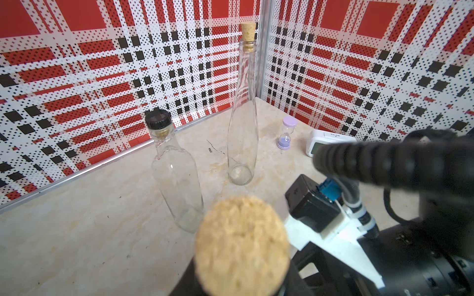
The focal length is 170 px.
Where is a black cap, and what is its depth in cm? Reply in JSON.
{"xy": [158, 116], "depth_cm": 20.5}
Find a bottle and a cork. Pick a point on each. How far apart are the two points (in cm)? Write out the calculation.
Bottle: at (173, 164), depth ≈ 24.3 cm
Cork: at (250, 36), depth ≈ 25.3 cm
Difference in the image plane ≈ 21.4 cm
Depth difference = 25.3 - 24.3 = 1.0 cm
Total distance = sqrt(difference in the image plane^2 + depth difference^2) = sqrt(21.4^2 + 1.0^2) = 21.4 cm
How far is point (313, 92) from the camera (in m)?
0.650
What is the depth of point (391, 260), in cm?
13.9
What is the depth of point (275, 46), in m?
0.690
